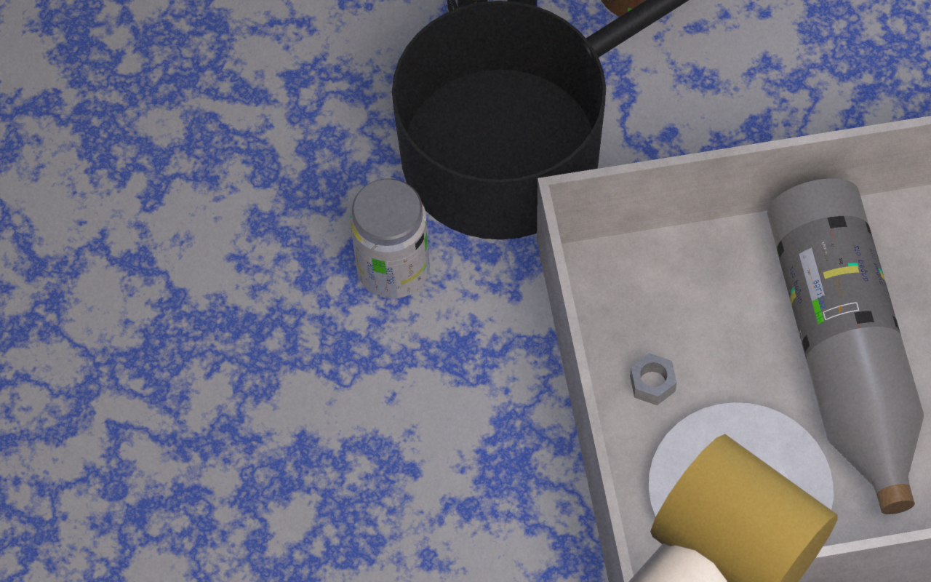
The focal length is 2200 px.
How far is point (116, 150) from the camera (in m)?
2.17
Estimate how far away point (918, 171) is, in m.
2.10
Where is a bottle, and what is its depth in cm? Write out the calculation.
Position in the image: (849, 333)
Edge pixels: (806, 182), (900, 512)
Size in pixels = sqrt((900 - 806)^2 + (512 - 182)^2) = 343 px
Actual size ≈ 31.8 cm
Distance = focal length * actual size / size in pixels = 2200 * 31.8 / 343 = 204.0 cm
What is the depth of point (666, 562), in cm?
127.4
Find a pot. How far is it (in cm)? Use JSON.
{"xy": [502, 109], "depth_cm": 217.3}
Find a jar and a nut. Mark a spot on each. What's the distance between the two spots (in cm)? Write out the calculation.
Jar: at (390, 238), depth ≈ 198.0 cm
Nut: at (656, 367), depth ≈ 202.9 cm
Difference in the image plane ≈ 27.1 cm
Depth difference = 202.9 - 198.0 = 4.9 cm
Straight-line distance = sqrt(difference in the image plane^2 + depth difference^2) = sqrt(27.1^2 + 4.9^2) = 27.5 cm
